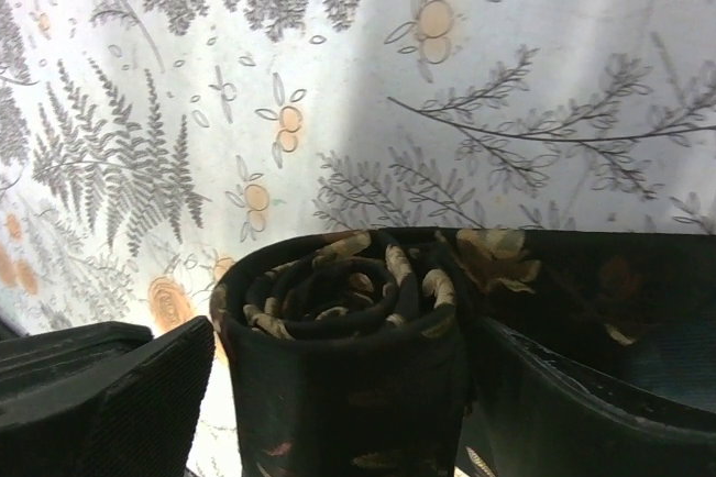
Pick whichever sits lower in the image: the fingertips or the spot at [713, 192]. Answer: The fingertips
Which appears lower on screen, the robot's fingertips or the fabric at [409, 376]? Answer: The fabric at [409, 376]
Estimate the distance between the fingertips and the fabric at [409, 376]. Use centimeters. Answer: Approximately 3.8 centimeters
